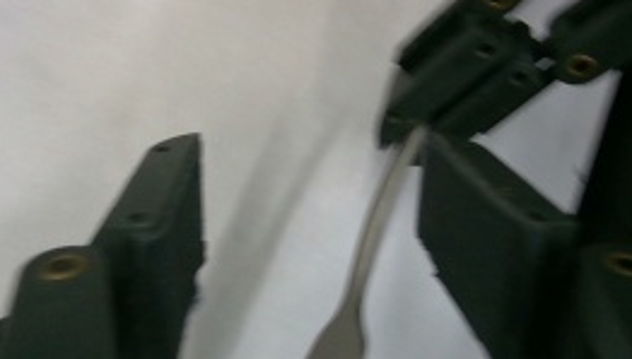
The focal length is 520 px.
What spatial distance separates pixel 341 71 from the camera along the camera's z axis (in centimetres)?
15.8

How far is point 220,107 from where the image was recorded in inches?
5.85

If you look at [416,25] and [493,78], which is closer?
[493,78]

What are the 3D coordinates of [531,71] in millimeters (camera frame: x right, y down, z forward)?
(45, -23, 113)

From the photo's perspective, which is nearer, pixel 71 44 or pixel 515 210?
pixel 515 210

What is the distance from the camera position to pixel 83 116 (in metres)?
0.141

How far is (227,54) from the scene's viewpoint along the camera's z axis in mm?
151

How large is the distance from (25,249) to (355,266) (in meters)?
0.089

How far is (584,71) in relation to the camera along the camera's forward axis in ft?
0.366

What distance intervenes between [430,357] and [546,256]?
8.8 cm

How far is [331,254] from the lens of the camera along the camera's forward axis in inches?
5.88

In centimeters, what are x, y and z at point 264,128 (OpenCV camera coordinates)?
(-1.5, -1.5, 15.1)

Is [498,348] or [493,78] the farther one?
[493,78]

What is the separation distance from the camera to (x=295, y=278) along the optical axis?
146mm

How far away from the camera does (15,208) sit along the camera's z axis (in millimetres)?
134

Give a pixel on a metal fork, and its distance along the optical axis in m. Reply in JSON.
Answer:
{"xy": [358, 297], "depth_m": 0.145}

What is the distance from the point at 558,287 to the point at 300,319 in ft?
0.274
